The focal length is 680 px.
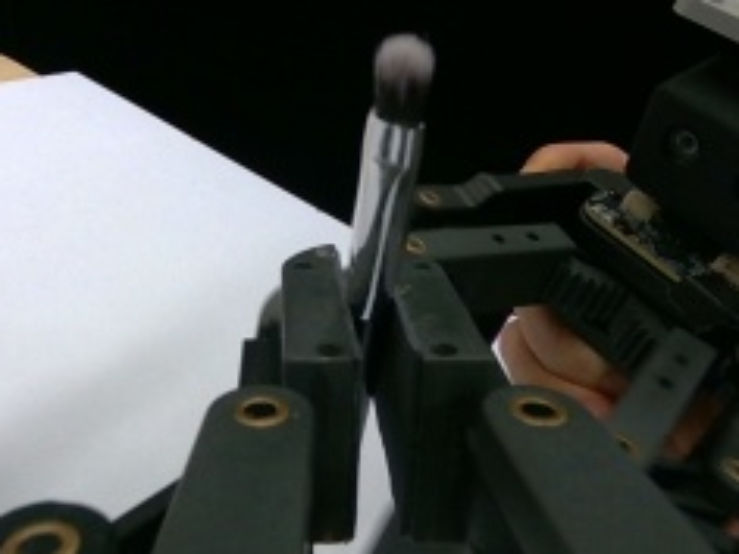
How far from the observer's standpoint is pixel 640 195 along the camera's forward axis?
18.7 centimetres

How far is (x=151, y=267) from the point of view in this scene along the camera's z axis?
1.235 feet

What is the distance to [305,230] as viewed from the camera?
1.603 ft

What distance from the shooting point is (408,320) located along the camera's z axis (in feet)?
0.289

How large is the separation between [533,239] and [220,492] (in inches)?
5.22

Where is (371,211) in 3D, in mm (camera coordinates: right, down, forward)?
(0, -9, 89)

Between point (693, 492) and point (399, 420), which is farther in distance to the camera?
point (693, 492)

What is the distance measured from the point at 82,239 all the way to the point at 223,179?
15.0 cm

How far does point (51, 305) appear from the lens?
319 mm

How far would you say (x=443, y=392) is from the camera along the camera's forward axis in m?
0.080

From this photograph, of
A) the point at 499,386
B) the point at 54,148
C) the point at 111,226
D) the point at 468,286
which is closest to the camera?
the point at 499,386

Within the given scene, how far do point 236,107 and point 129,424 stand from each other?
2.855 feet

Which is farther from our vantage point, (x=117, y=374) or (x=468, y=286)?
(x=117, y=374)

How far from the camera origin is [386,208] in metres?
0.088

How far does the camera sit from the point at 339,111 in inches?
39.94

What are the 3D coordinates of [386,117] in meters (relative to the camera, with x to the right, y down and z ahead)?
(0.002, -0.019, 0.081)

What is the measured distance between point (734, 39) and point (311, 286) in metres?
0.130

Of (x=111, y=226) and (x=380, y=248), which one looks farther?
(x=111, y=226)

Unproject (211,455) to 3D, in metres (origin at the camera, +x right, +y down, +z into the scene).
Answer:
(-0.015, 0.017, 0.064)

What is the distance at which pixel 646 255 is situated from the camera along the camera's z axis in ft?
0.568

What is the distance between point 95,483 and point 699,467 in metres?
0.207

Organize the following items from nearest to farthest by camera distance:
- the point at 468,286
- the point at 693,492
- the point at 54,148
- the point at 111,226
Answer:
the point at 693,492 < the point at 468,286 < the point at 111,226 < the point at 54,148

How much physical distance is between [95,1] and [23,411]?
106.4cm
